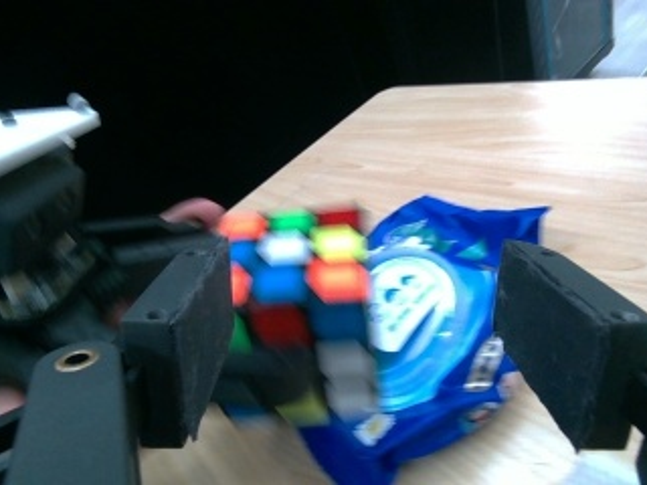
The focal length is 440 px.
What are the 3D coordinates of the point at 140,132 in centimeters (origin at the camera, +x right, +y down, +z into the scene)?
(-41.8, -25.3, 100.8)

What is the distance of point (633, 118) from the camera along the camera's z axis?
0.375 meters

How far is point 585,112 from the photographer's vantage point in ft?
1.347

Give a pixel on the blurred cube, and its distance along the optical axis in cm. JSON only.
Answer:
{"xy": [292, 304], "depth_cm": 13.2}

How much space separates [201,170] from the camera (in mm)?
1114

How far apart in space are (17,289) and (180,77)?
101.8 centimetres

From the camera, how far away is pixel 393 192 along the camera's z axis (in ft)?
1.419

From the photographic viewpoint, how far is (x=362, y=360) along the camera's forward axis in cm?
13.8

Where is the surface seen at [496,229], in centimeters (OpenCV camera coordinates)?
(11.5, -0.9, 28.9)

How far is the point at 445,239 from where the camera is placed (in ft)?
1.035

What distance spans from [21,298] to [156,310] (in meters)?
0.110

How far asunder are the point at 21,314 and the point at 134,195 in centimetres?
94.5

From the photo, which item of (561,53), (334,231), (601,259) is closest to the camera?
(334,231)

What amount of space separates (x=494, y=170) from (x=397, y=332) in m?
0.218

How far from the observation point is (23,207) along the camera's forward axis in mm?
141

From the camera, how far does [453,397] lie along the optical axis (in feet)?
0.717

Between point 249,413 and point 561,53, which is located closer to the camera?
point 249,413

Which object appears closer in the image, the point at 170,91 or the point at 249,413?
the point at 249,413
